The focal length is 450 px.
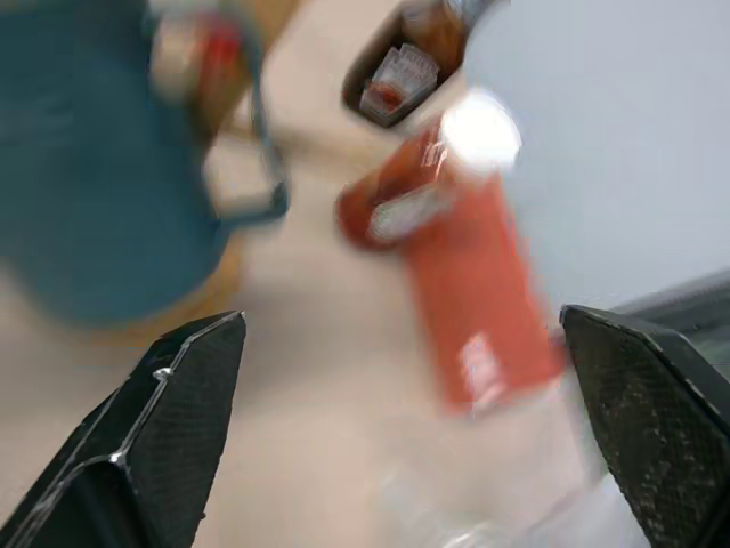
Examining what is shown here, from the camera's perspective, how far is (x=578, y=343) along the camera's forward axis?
3.72 inches

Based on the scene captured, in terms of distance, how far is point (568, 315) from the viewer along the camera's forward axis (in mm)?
100

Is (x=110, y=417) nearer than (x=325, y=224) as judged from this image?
Yes

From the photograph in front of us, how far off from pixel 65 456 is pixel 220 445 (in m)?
0.033

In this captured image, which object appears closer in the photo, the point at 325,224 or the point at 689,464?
the point at 689,464

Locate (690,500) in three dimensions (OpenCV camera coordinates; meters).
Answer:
(0.046, 0.032, 0.062)

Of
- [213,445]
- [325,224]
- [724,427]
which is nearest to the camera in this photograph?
[724,427]

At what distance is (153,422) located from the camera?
0.062m

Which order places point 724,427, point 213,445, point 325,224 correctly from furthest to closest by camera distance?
point 325,224
point 213,445
point 724,427

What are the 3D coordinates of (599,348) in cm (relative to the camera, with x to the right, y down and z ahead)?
(4.6, 1.4, 8.6)

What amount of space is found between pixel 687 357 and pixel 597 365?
0.80 inches

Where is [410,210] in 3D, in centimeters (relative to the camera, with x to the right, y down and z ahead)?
(3.4, -4.2, 30.3)

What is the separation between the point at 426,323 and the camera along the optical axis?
35.0 cm

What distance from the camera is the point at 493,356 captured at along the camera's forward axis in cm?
31.2

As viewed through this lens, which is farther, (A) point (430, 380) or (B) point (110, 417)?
(A) point (430, 380)

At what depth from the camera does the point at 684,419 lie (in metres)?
0.062

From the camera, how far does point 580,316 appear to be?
9.5 cm

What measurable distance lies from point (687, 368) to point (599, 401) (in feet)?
0.077

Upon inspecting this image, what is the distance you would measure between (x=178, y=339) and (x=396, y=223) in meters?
0.251

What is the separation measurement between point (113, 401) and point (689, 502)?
0.269 feet

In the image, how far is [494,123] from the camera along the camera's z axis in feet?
0.865

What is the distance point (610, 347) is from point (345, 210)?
26.3 cm

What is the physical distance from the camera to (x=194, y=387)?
7.3cm
